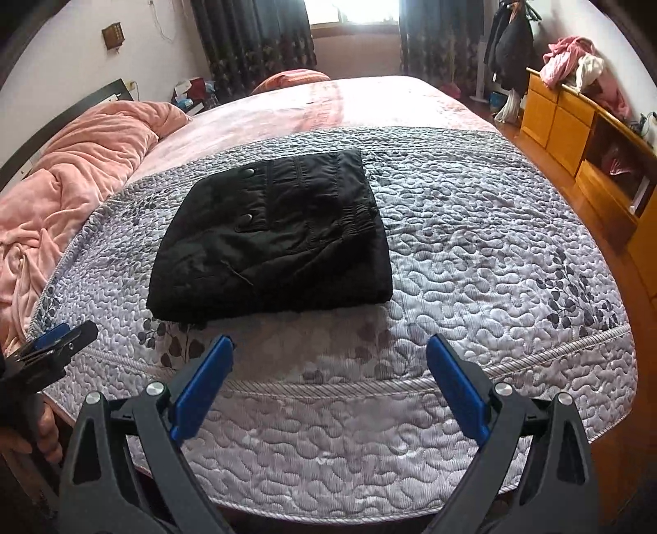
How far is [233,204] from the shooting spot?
31.3 cm

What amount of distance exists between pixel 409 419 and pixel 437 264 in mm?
201

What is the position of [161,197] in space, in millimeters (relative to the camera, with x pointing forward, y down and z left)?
(543, -189, 446)

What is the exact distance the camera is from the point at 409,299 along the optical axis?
0.966 ft

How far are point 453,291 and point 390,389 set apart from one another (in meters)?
0.147

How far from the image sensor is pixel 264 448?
0.221 metres

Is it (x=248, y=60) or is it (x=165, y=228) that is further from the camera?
(x=248, y=60)

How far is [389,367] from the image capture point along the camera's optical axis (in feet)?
0.835

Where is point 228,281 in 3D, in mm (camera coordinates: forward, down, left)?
(264, 14, 112)

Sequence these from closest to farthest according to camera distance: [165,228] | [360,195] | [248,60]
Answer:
[360,195]
[165,228]
[248,60]

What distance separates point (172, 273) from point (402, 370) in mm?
294

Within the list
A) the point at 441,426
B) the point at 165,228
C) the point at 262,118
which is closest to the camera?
the point at 441,426

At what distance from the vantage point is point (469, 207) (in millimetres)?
370

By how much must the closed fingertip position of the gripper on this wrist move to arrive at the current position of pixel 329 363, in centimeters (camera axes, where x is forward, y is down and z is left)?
(13.7, 6.8, 0.1)

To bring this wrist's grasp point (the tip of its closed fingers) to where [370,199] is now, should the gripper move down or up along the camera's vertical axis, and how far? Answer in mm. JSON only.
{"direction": "up", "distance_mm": 120}

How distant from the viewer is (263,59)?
2121 millimetres

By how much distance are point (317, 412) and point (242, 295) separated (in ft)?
0.499

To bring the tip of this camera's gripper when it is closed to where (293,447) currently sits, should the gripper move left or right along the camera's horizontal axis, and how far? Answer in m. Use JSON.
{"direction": "left", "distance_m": 0.040}

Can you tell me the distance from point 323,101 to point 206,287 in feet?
2.945

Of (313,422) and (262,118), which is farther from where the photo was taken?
(262,118)

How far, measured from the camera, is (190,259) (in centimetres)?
27.7

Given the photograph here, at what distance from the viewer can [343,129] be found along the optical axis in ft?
2.019

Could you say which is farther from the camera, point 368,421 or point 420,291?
point 420,291

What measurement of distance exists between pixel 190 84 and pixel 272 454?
9.128ft

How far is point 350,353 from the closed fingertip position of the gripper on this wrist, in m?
0.152

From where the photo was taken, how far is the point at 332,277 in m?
0.274

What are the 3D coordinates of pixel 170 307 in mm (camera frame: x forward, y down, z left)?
(269, 49, 200)
